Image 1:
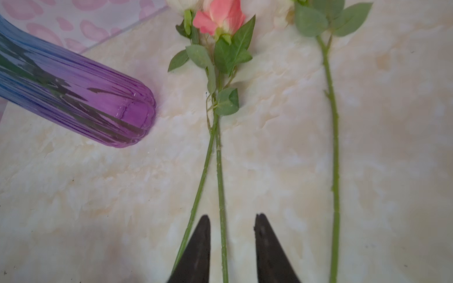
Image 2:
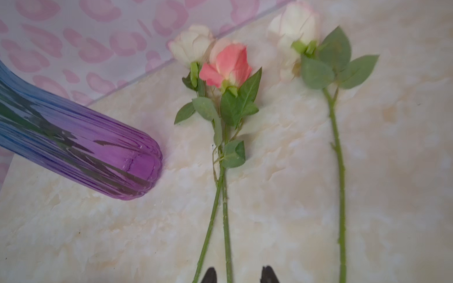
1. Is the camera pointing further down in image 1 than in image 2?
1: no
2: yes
2
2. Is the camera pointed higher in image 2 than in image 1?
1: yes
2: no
1
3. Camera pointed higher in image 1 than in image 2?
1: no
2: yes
1
